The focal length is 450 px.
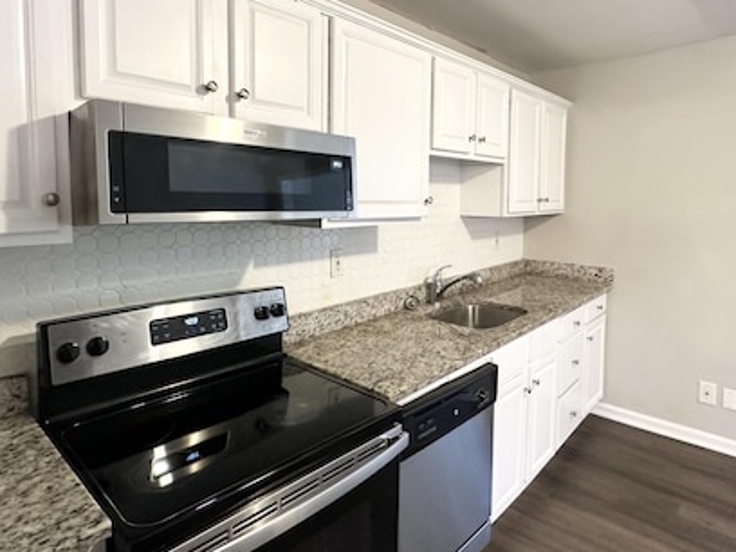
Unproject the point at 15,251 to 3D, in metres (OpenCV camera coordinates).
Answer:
(-0.96, -0.08, 1.24)

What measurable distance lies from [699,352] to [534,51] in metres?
2.21

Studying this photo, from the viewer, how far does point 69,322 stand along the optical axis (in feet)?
4.07

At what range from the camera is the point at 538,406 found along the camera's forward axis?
7.79 ft

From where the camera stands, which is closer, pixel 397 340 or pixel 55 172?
pixel 55 172

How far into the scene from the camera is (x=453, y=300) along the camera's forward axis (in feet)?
8.86

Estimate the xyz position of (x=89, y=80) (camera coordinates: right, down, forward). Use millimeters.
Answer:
(-655, -466, 1023)

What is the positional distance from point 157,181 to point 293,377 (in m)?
0.83

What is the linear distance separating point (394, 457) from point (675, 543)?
1664mm

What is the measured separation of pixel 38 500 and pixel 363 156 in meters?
1.33

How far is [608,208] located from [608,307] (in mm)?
710

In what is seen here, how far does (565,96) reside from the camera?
323 cm

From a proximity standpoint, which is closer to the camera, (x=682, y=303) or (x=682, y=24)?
(x=682, y=24)

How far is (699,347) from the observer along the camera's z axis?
2.92 metres

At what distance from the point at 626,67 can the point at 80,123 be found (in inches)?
129

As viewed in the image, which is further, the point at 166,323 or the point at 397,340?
the point at 397,340

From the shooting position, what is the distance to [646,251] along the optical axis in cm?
302

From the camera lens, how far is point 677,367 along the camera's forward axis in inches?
119

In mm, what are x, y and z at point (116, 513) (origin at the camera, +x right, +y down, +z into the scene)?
(-485, 448, 938)

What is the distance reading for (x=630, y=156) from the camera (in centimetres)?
299

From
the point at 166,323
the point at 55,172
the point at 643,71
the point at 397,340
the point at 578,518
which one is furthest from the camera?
the point at 643,71

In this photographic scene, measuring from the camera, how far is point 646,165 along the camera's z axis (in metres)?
2.93

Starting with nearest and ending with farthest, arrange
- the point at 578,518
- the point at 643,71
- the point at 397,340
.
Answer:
the point at 397,340, the point at 578,518, the point at 643,71
